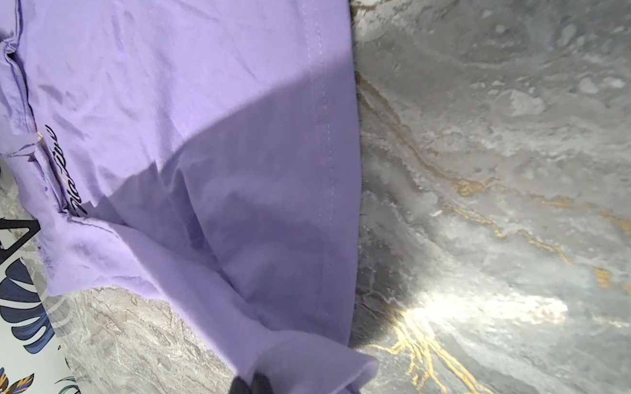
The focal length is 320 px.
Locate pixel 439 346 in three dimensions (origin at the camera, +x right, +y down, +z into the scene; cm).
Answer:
(5.9, 7.0, 17.4)

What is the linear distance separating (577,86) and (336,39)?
8.7 centimetres

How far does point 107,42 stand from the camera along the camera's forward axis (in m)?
0.22

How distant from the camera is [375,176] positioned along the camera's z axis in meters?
0.17

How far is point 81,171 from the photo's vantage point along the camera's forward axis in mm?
297

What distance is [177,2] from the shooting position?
0.18m

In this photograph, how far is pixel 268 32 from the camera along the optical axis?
6.39 inches

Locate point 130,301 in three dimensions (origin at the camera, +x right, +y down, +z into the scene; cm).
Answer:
(-22.1, 11.6, 34.8)

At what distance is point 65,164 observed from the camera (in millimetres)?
321

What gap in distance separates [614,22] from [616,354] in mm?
108

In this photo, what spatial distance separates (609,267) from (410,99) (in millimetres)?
89

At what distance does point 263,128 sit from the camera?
0.18 m

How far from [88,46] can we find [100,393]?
1.949 feet

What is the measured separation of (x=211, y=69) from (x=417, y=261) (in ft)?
0.48

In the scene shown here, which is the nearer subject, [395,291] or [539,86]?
[539,86]

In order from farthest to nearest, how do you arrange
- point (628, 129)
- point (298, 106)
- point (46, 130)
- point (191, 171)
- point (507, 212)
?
point (46, 130)
point (191, 171)
point (298, 106)
point (507, 212)
point (628, 129)

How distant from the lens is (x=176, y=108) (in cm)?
20.2

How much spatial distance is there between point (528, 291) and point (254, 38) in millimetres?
162

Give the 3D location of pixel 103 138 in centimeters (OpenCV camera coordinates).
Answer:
(-19.0, -4.9, 26.1)

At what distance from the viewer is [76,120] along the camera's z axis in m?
0.28

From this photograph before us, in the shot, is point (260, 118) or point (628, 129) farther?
point (260, 118)

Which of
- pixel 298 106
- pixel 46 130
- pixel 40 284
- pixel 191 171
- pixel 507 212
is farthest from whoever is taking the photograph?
pixel 40 284

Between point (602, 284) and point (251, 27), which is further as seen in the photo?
point (251, 27)
